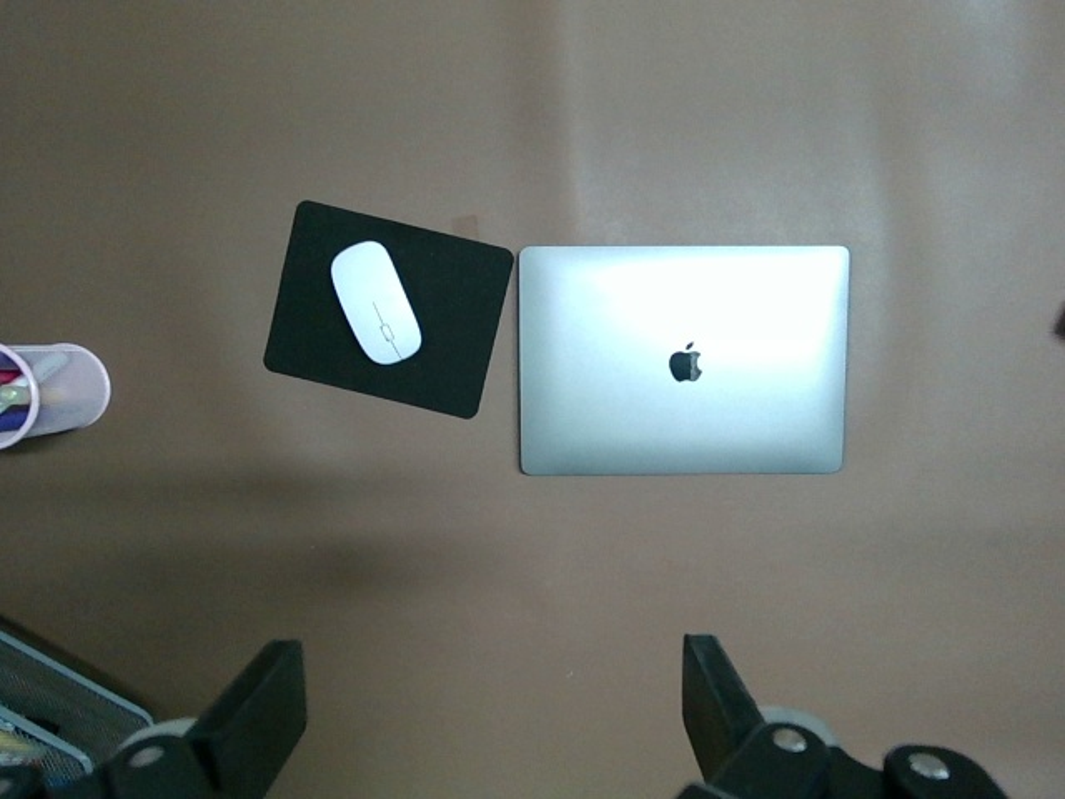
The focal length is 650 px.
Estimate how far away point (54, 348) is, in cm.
58.3
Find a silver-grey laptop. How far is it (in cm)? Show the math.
Position in the image: (671, 358)
Edges: (520, 360), (844, 360)
Apparent span = 844 - 520 = 324 px
Actual span ~ 30.1 cm
Depth = focal length * actual span / apparent span = 650 * 30.1 / 324 = 60.4 cm
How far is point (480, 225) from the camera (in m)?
0.59
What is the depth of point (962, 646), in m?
0.62
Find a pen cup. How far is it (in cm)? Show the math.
Position in the image: (54, 383)
Edges: (53, 345), (56, 432)
Apparent span = sqrt((56 - 53)**2 + (432 - 345)**2) = 87 px
Actual span ~ 7.9 cm
Depth = focal length * actual span / apparent span = 650 * 7.9 / 87 = 59.0 cm
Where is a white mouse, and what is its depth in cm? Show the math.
Position in the image: (371, 295)
Edges: (351, 246), (398, 360)
Apparent span = sqrt((398 - 351)**2 + (360 - 246)**2) = 123 px
Actual span ~ 11.1 cm
Depth = focal length * actual span / apparent span = 650 * 11.1 / 123 = 58.7 cm
